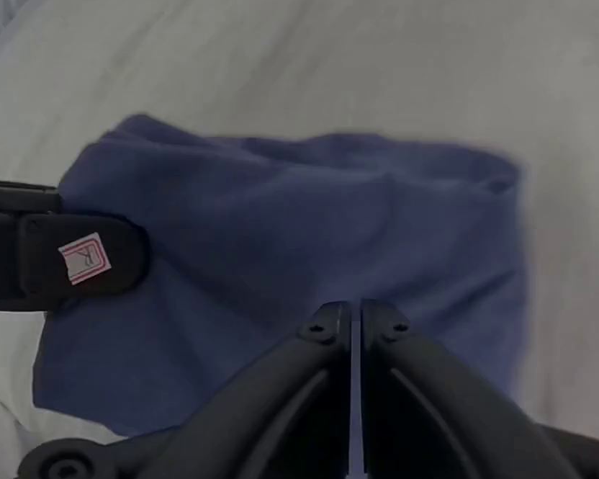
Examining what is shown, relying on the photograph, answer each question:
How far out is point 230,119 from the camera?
11.94 inches

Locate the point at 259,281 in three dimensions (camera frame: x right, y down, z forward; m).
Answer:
(-0.020, 0.021, 0.205)

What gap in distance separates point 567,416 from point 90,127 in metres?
0.455

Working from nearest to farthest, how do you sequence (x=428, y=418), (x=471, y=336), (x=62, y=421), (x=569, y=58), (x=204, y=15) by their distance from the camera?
(x=428, y=418) < (x=471, y=336) < (x=569, y=58) < (x=62, y=421) < (x=204, y=15)

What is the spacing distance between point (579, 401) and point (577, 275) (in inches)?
2.44

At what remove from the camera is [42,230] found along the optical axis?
161 millimetres

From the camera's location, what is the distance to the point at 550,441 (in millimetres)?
56

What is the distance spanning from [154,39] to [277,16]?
0.170m

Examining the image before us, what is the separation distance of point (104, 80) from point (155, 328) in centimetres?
34.9

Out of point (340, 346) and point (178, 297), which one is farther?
point (178, 297)

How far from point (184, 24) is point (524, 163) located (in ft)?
1.244

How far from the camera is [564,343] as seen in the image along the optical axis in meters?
0.164

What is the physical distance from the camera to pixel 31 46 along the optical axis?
2.079 feet

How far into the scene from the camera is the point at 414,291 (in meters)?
0.193

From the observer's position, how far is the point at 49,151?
40.6 centimetres

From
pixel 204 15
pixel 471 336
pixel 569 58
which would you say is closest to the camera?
pixel 471 336

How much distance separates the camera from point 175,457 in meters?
0.059

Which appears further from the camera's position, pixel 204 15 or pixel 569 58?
pixel 204 15

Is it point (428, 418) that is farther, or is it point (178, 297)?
point (178, 297)

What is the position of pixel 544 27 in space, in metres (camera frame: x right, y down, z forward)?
(0.172, -0.142, 0.223)

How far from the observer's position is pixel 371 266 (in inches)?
7.76

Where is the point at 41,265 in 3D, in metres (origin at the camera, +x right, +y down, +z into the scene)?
(-0.114, 0.017, 0.162)

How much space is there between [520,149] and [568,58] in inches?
3.22
